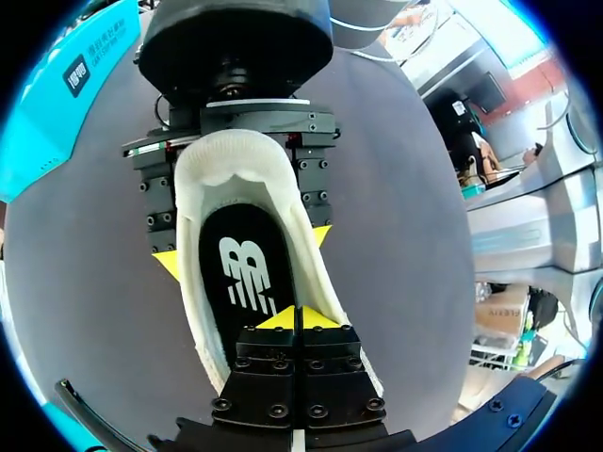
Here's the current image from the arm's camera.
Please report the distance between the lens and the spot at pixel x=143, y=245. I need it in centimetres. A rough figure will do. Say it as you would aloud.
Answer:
fourteen centimetres
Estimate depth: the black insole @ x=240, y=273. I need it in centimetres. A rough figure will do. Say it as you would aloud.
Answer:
thirteen centimetres
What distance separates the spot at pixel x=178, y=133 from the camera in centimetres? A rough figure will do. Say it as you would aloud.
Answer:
nine centimetres
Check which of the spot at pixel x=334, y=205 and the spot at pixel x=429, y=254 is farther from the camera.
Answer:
the spot at pixel x=429, y=254
